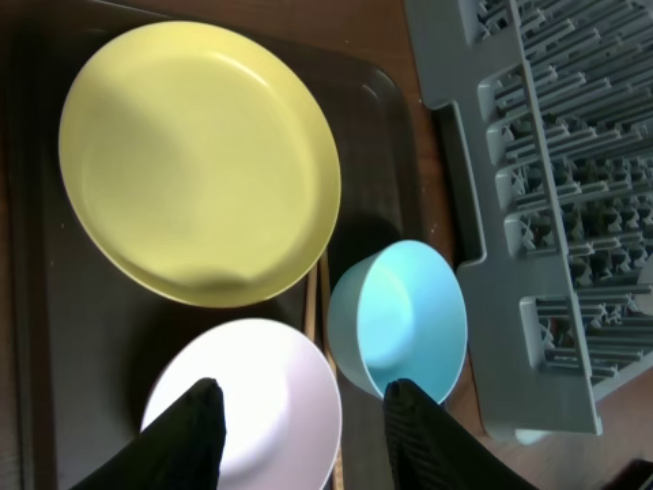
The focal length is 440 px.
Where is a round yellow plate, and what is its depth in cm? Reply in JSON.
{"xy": [200, 158], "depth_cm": 29.6}
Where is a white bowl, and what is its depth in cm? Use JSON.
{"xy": [267, 366], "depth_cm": 30.2}
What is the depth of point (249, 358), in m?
0.30
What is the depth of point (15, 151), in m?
0.24
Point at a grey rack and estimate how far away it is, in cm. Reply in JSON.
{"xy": [561, 104], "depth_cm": 52.0}
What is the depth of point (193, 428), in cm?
7.5
